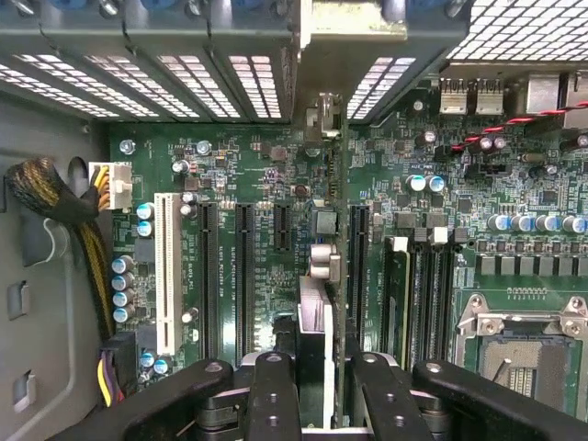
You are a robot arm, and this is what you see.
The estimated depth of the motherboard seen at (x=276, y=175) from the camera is 19.5 centimetres.
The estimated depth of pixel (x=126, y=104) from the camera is 15.7 centimetres.
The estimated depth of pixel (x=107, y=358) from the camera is 17.9 centimetres.
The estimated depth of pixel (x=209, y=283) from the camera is 19.8 centimetres.
